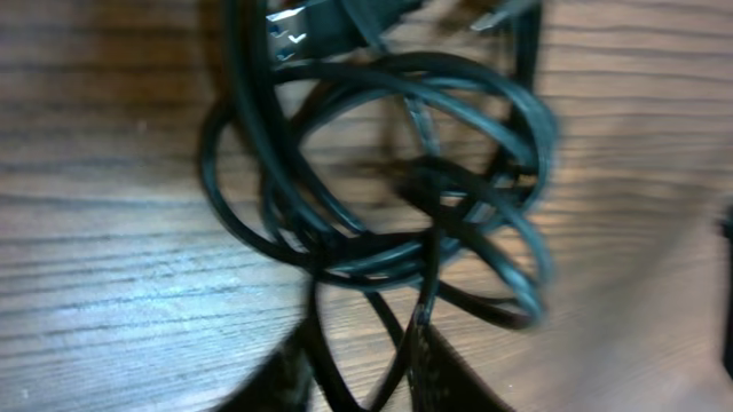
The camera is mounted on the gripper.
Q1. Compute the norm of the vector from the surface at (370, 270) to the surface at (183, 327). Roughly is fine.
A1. About 6 cm

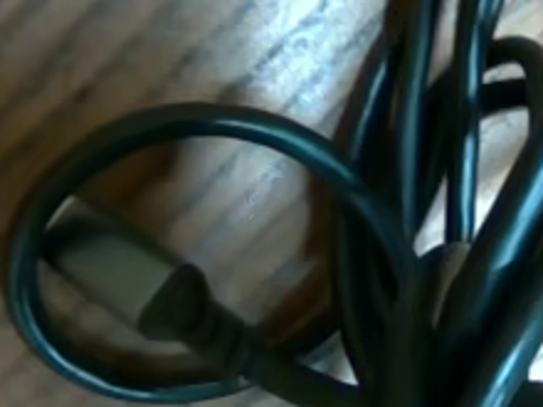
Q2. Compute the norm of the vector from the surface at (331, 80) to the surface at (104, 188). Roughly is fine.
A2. About 4 cm

